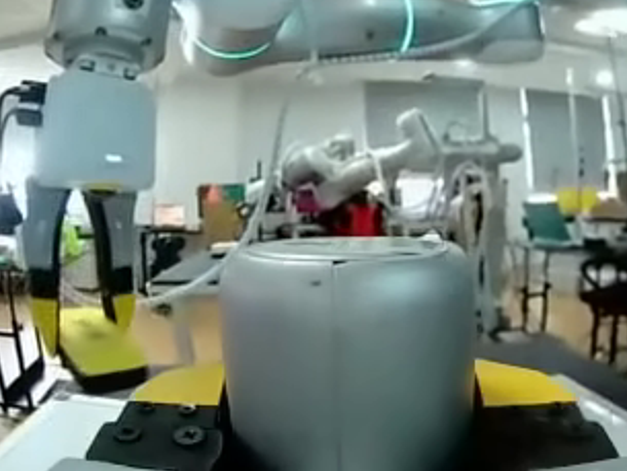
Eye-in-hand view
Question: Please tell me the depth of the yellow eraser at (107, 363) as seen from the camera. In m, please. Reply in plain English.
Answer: The yellow eraser at (107, 363) has a depth from the camera of 0.26 m.

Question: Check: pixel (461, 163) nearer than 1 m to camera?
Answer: no

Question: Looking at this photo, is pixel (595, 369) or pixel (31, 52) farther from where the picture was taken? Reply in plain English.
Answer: Looking at pixel (595, 369) and pixel (31, 52), the one further back is pixel (31, 52).

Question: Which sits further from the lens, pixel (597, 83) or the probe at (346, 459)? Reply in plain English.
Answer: For the probe at (346, 459) versus pixel (597, 83), the deeper object is pixel (597, 83).

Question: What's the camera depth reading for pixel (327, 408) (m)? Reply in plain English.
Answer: The depth of pixel (327, 408) is 0.07 m.

